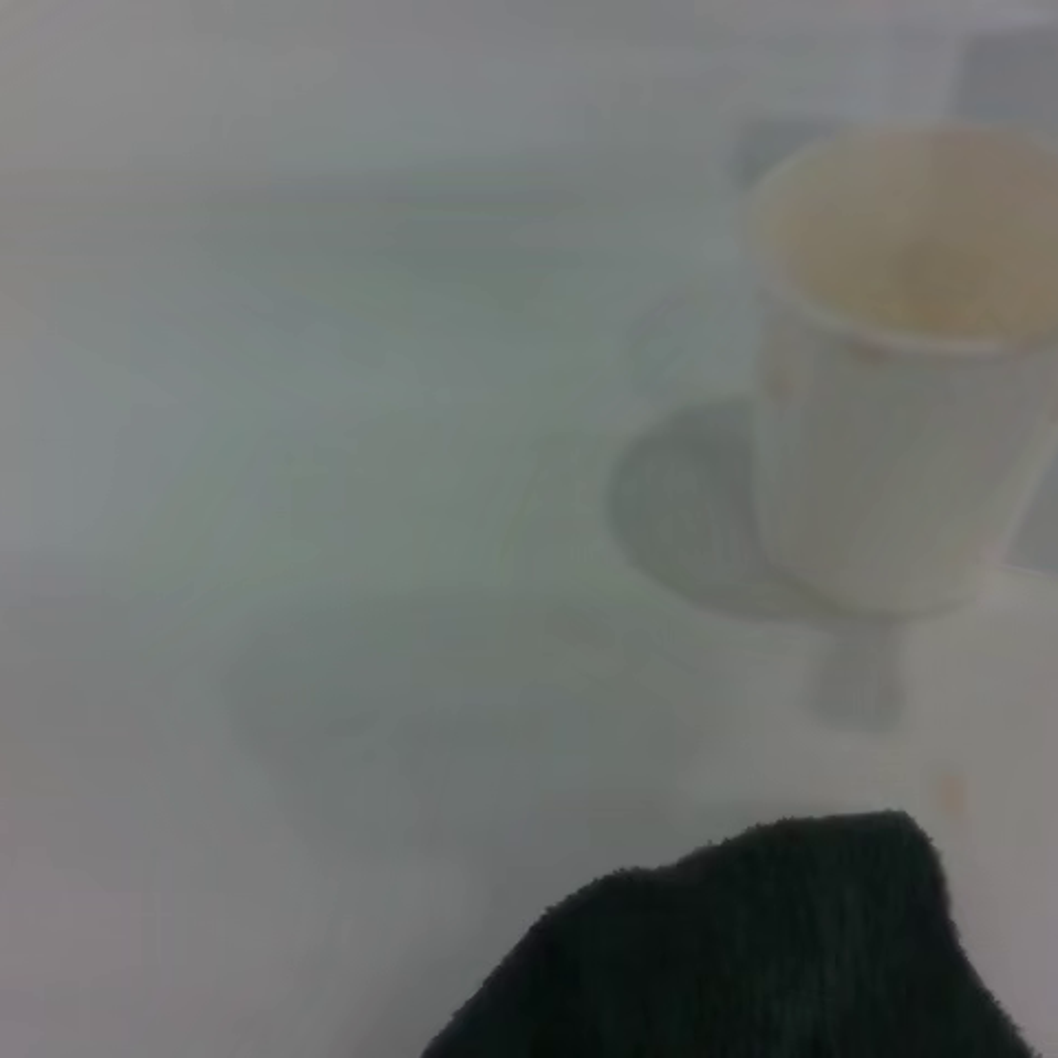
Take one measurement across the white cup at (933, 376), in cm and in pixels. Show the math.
Physical size: about 10.0 cm
Endpoints: (933, 124), (933, 611)
Size in the image = 611 - 124 = 487 px
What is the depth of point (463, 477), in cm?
33.1
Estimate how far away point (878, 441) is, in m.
0.246
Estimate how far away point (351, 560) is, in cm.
31.4
